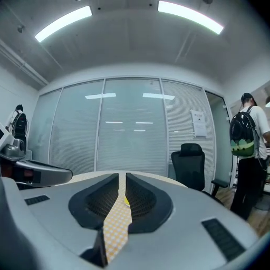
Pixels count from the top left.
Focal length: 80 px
distance the surface at [146, 142] and the surface at [99, 126]
Use meters. Answer in JSON. -> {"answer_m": 0.751}
What's the spatial distance between the surface at [78, 76] and the surface at [52, 104]? Use meters. Answer in JSON. -> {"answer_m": 0.902}
How far is the surface at [171, 123] from where the picture was taken? Use meters. Answer in JSON. -> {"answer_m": 1.220}
how far away is the surface at [143, 160] from the surface at [102, 80]
Use meters. Answer in JSON. -> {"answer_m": 1.612}
